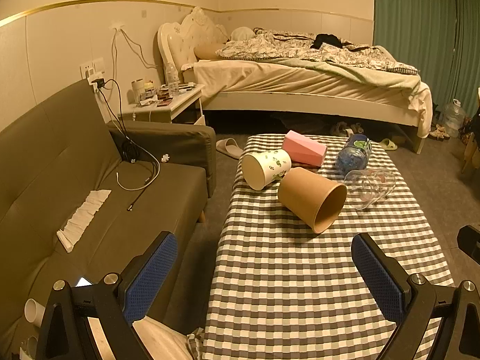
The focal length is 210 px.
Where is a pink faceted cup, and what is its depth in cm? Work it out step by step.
Position in the image: (304, 153)
Edge pixels: (283, 142), (323, 160)
Apparent span = sqrt((323 - 283)^2 + (160 - 142)^2) = 44 px
Actual span: about 10.0 cm
Distance from the camera = focal length * actual span / apparent span = 210 * 10.0 / 44 = 47.7 cm
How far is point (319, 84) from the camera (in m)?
1.36
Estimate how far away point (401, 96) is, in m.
1.28
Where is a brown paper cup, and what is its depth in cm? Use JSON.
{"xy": [311, 198], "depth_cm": 30.6}
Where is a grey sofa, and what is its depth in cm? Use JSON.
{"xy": [81, 179], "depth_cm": 64.7}
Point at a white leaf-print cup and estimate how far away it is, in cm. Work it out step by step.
Position in the image: (266, 168)
Edge pixels: (264, 151), (268, 184)
Apparent span = sqrt((268 - 264)^2 + (184 - 151)^2) = 33 px
Actual span: about 6.3 cm
Distance from the camera = focal length * actual span / apparent span = 210 * 6.3 / 33 = 40.1 cm
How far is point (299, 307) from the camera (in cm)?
24.0
